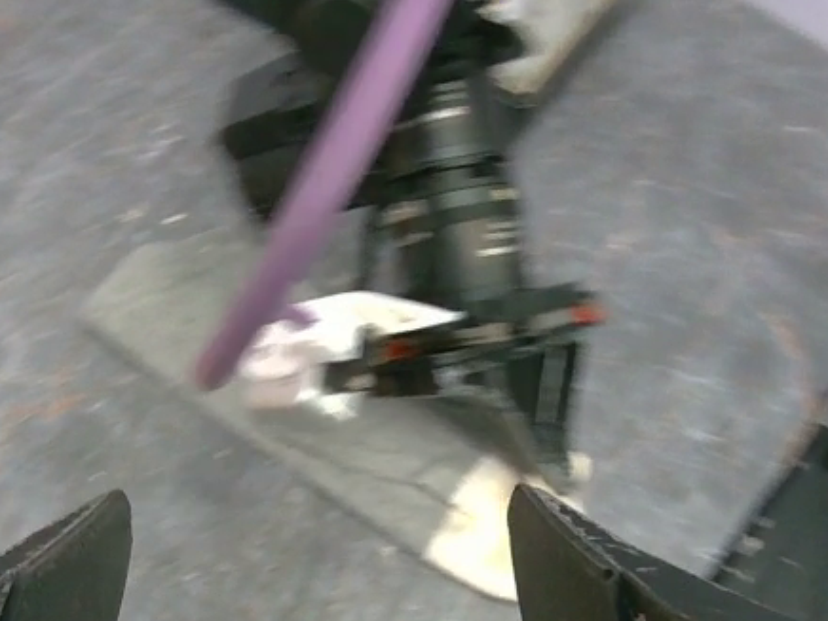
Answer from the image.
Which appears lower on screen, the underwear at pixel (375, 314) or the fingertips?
the fingertips
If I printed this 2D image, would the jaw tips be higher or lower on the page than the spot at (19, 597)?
higher
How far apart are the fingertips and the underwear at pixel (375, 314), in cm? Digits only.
13.3
